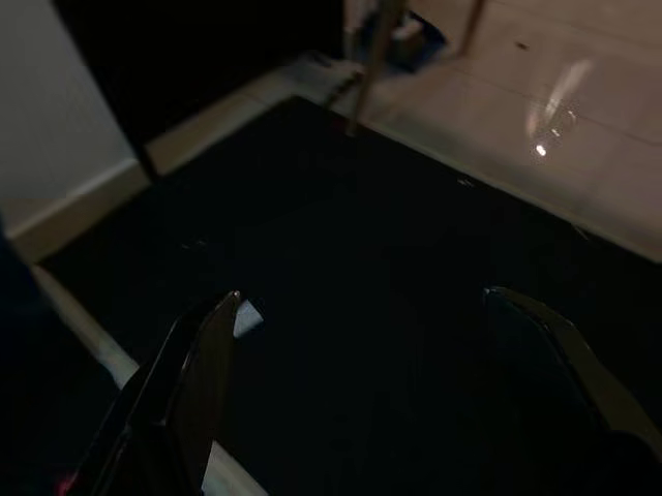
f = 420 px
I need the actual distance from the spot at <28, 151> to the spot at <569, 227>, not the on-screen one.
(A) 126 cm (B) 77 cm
(A) 126 cm
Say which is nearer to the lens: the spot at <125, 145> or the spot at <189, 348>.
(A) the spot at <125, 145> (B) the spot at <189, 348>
(B) the spot at <189, 348>
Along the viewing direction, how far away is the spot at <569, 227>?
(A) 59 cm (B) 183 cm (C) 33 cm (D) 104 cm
(D) 104 cm
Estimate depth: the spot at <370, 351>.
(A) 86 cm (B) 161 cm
(A) 86 cm
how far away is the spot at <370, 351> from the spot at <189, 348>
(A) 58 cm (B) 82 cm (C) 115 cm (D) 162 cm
(B) 82 cm
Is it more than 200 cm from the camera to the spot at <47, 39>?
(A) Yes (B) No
(B) No
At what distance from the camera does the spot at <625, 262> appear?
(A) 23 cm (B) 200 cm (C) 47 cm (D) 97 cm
(D) 97 cm
